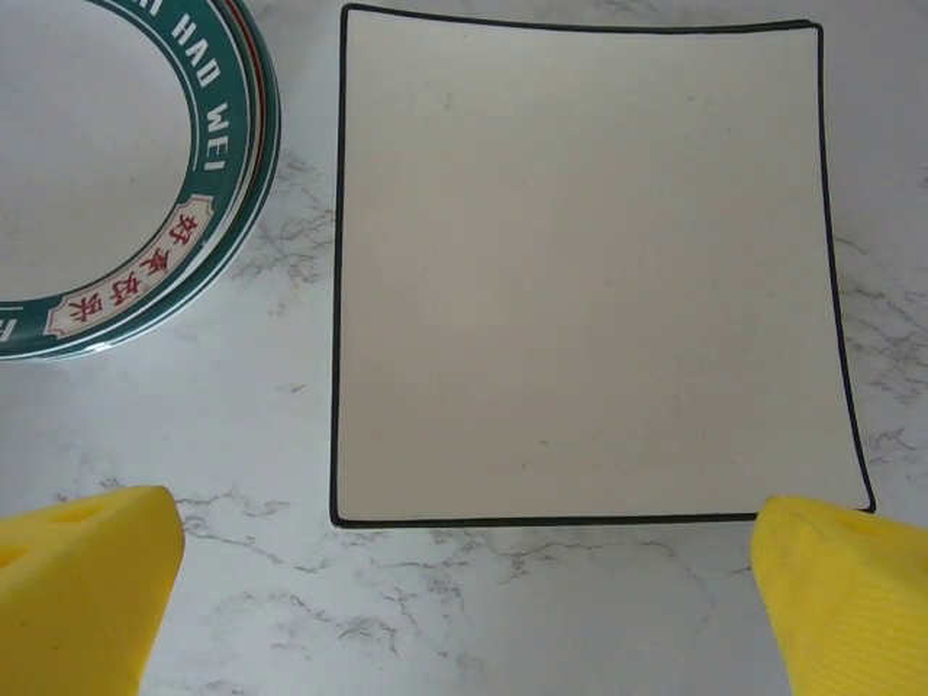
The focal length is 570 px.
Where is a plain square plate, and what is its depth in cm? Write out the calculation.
Position in the image: (580, 261)
Endpoints: (335, 266), (834, 266)
Size in the image = 834 - 335 = 499 px
Physical size: about 23.1 cm
Depth = focal length * physical size / size in the image = 570 * 23.1 / 499 = 26.4 cm
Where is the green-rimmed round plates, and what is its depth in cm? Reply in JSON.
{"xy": [86, 144], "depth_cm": 23.2}
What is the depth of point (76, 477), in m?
0.243
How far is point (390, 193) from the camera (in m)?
0.263
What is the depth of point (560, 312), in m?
0.261
